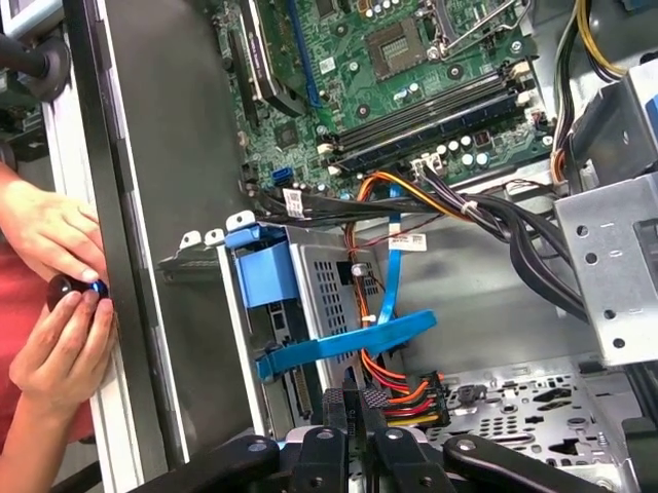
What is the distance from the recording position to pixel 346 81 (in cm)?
34.1

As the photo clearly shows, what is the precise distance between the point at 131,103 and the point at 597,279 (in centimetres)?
25.6

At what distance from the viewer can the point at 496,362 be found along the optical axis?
306 millimetres

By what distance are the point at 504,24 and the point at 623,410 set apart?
256mm

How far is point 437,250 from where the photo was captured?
0.33 metres

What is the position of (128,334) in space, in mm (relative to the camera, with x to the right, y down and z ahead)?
(-107, 44, 217)

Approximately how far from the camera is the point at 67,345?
414 millimetres

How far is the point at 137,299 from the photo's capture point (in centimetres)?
21.6

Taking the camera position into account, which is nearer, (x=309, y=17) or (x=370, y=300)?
(x=370, y=300)

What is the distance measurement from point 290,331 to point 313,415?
0.138ft

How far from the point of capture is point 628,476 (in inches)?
5.25

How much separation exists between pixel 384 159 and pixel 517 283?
13.7cm

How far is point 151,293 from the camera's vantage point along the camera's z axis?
0.22m

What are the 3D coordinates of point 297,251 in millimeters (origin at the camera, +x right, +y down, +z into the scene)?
(-15, -1, 209)

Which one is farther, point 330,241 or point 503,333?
point 503,333

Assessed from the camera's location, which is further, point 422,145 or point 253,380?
point 422,145

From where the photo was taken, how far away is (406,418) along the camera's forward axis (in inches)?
9.61

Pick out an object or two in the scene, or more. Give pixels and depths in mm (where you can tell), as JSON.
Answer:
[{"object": "disk", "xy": [270, 275], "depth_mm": 202}, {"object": "blue flat cable", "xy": [351, 344]}]
